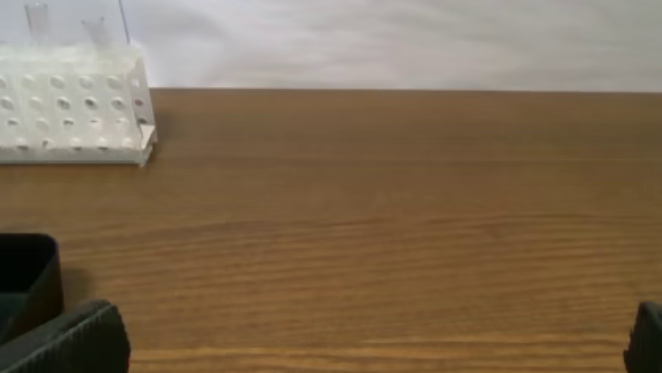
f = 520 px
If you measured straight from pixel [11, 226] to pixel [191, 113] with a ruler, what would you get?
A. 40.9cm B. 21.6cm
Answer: B.
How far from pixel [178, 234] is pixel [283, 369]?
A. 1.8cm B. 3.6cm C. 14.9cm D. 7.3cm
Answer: C.
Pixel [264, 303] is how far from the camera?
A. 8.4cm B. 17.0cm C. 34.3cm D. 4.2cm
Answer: C.
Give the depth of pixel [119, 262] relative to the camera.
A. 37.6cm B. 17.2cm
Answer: A.
